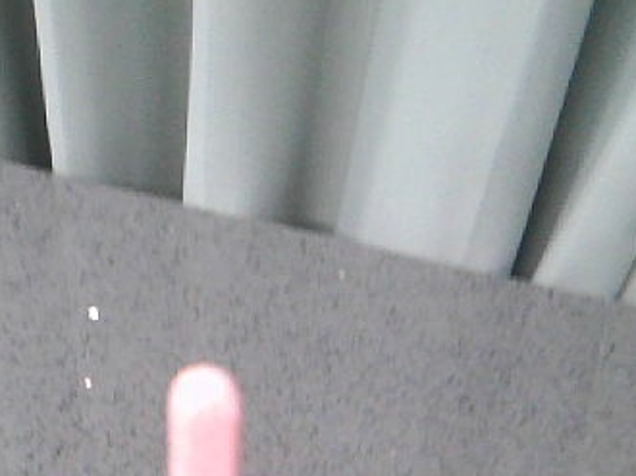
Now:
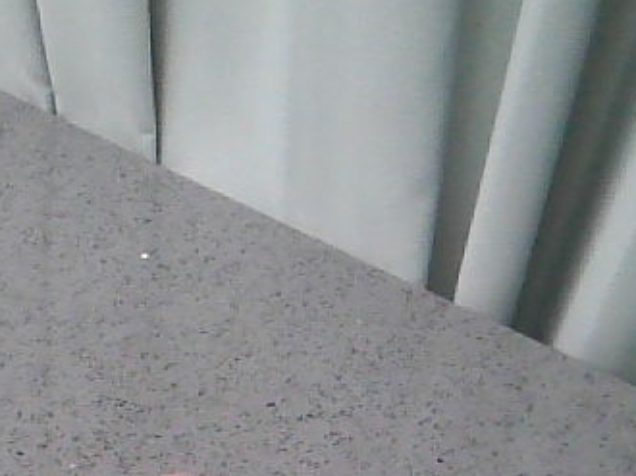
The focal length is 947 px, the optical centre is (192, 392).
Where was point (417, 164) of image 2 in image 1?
out of view
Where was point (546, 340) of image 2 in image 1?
[44, 167]
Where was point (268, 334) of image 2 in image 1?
out of view
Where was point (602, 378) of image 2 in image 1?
[77, 187]
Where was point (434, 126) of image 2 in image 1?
out of view
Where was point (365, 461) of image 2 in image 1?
out of view
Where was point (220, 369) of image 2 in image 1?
out of view
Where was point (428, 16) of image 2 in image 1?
out of view
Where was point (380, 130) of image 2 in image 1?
out of view
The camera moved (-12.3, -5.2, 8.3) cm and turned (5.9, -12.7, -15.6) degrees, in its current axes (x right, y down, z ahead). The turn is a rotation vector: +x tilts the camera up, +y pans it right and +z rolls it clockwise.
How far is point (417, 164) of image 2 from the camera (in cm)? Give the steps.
Match in image 1: out of view, so can't triangulate
Estimated depth ~ 49.7 cm
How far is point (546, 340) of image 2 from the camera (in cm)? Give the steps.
Match in image 1: (44, 167)
Lens distortion: small
With the camera's turn undone = (44, 167) rotated by (-5.9, 12.7, 15.6) degrees = (305, 265)
Disparity in x = 305 - 546 = -241 px
Pixels from centre = 305 - 192 = 113 px
Depth = (focal length * move right - pixels from centre * move ahead) / disparity = (947 * (-12.3) - 113 * 8.3) / (-241) = (-11648.1 - 937.9) / (-241) = -12586 / (-241) = 52.2 cm
